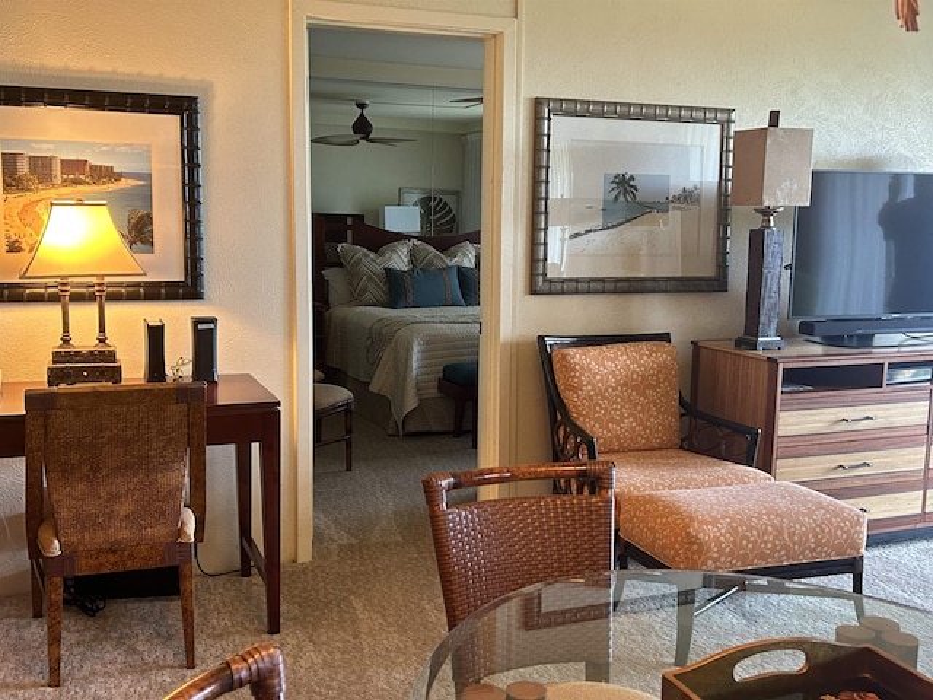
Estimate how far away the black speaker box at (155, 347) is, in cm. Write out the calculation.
Edges: (155, 321), (155, 382)
Real span ~ 20.4 cm
Span in the image = 382 - 321 = 61 px
Focal length ~ 950 px
Depth = focal length * real span / span in the image = 950 * 20.4 / 61 = 317.7 cm
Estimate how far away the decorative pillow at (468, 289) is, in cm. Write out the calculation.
Edges: (465, 266), (469, 306)
Real span ~ 30.4 cm
Span in the image = sqrt((469 - 465)**2 + (306 - 266)**2) = 40 px
Depth = focal length * real span / span in the image = 950 * 30.4 / 40 = 722.0 cm
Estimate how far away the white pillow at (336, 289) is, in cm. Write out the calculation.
Edges: (333, 267), (342, 305)
Real span ~ 30.1 cm
Span in the image = sqrt((342 - 333)**2 + (305 - 267)**2) = 39 px
Depth = focal length * real span / span in the image = 950 * 30.1 / 39 = 733.2 cm
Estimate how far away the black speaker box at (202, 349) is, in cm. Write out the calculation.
Edges: (204, 316), (204, 381)
Real span ~ 22.3 cm
Span in the image = 381 - 316 = 65 px
Depth = focal length * real span / span in the image = 950 * 22.3 / 65 = 325.9 cm
